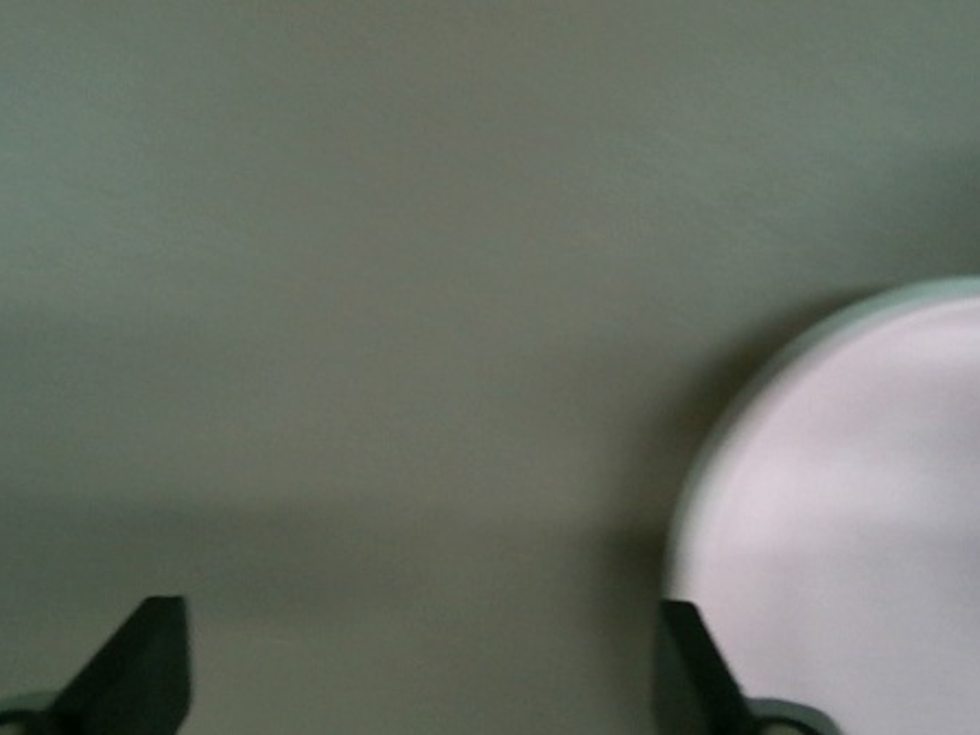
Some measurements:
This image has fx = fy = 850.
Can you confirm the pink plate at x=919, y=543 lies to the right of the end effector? Yes.
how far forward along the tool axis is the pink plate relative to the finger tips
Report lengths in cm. 11.1 centimeters.
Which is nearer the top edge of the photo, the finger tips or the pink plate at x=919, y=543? The pink plate at x=919, y=543.
